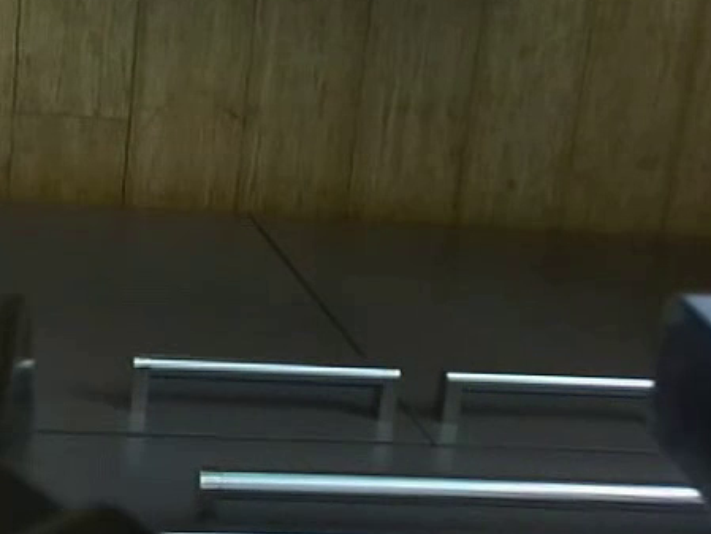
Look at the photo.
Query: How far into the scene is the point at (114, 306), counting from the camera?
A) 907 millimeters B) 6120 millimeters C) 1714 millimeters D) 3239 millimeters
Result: A)
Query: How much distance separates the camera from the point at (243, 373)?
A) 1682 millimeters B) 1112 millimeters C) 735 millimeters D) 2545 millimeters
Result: C)
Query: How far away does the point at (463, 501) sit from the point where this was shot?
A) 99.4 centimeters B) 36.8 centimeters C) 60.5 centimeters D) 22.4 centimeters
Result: C)
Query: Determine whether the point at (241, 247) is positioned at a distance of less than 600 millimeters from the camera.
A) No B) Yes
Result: A)
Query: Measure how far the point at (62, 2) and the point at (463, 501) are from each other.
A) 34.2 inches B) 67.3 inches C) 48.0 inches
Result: A)
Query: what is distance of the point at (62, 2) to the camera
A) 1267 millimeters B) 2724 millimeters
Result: A)
